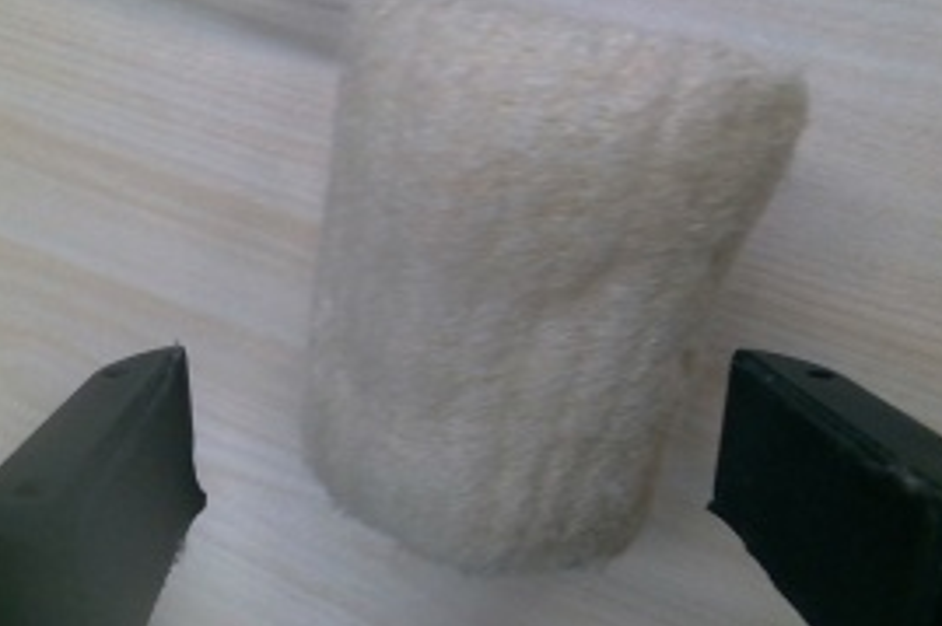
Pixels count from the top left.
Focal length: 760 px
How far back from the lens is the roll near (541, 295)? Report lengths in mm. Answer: approximately 98 mm
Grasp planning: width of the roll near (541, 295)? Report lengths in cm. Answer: approximately 5.4 cm
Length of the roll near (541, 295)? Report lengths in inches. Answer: approximately 3.0 in
